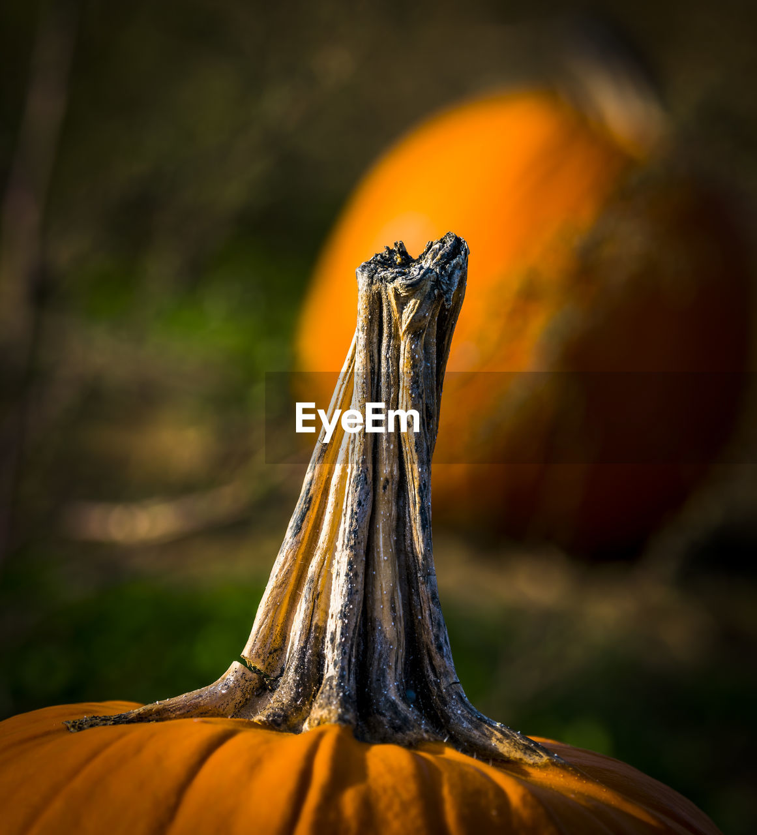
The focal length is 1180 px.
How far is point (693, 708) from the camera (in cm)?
55.8
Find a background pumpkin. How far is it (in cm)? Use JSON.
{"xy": [560, 312], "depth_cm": 62.4}
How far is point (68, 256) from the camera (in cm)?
69.6
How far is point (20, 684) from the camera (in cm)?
55.6
